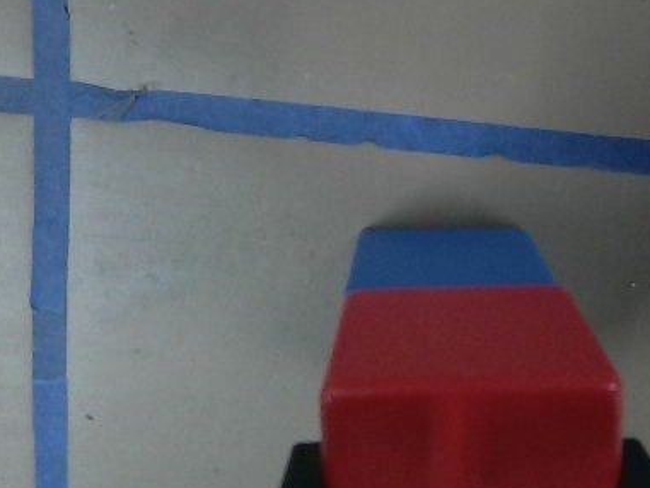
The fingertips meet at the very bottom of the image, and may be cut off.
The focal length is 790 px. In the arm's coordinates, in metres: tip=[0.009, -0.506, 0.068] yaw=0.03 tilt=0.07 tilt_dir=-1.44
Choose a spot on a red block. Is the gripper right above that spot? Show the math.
Red block: at (470, 424)
Where the gripper would land: (465, 485)
Error right in the image ≈ 0.000 m
Error up in the image ≈ 0.025 m
Image right, in the arm's axes = (cos(yaw), sin(yaw)) = (cos(0.03), sin(0.03)) = (1.000, 0.030)
Image up, in the arm's axes = (-sin(yaw), cos(yaw)) = (-0.030, 1.000)
Move = error right × image right + error up × image up = 0.000 × (1.000, 0.030) + 0.025 × (-0.030, 1.000) = (-0.001, 0.025) m
New position = tip + move = (0.009, -0.506) + (-0.001, 0.025) = (0.008, -0.481) m
Length of the move = √((-0.001)² + 0.025²) = 0.025 m
Lined up (within 0.02 m)? 0.025 ≥ 0.02, so no
